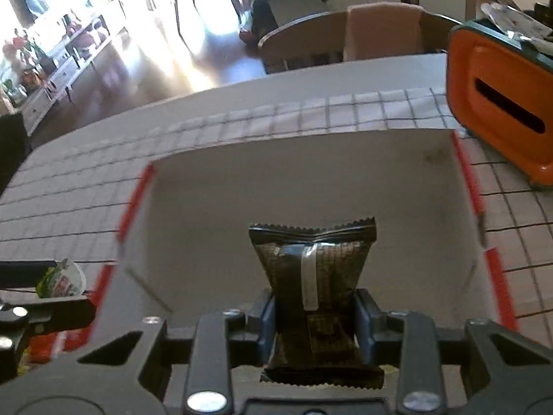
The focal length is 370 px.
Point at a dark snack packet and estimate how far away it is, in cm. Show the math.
Position in the image: (314, 268)
Endpoints: (312, 228), (321, 380)
Size in the image = √((321 - 312)² + (380 - 228)²) = 152 px
Physical size ≈ 5.4 cm
Depth = focal length · physical size / size in the image = 370 · 5.4 / 152 = 13.1 cm
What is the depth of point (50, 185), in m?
0.511
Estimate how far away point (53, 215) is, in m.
0.459
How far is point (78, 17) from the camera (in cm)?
284.2
